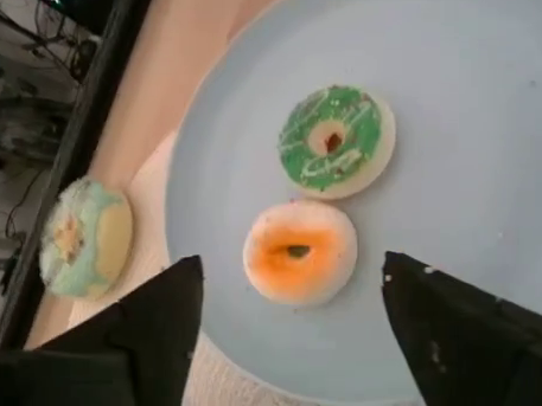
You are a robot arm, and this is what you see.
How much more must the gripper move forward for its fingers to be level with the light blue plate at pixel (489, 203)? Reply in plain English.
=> About 0.031 meters along the axis.
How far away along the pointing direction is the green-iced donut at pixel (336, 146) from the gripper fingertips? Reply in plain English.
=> Approx. 0.064 meters.
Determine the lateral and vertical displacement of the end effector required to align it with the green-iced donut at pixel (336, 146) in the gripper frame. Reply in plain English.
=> Shift it 0.025 meters to the right and 0.020 meters up.
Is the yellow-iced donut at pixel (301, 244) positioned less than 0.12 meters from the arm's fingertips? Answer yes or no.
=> Yes.
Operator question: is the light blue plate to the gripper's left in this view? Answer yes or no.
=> No.
